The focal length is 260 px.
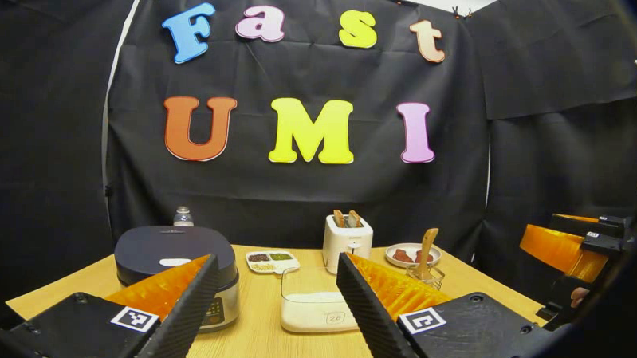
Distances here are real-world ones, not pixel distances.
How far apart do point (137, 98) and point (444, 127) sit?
50.91 inches

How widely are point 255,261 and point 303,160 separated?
45.0 centimetres

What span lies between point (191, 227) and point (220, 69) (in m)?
0.732

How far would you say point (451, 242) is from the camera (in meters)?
0.974

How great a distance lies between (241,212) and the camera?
2.986ft

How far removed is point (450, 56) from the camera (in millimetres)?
936

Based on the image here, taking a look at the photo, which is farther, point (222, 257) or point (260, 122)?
point (260, 122)

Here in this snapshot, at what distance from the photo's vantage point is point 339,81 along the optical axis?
936 mm

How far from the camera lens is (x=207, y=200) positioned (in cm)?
88.3

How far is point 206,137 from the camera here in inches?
34.29

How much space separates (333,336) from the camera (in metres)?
0.377

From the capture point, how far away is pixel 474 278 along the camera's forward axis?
54.3cm

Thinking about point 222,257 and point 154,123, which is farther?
point 154,123

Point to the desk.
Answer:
[266,352]

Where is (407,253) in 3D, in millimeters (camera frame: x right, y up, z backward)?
(294, -283, -768)

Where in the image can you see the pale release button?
[174, 262]

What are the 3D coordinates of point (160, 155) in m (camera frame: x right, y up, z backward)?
(-0.599, 0.089, -0.832)

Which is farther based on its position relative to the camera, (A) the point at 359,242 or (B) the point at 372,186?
(B) the point at 372,186

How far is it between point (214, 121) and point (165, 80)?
0.305 m
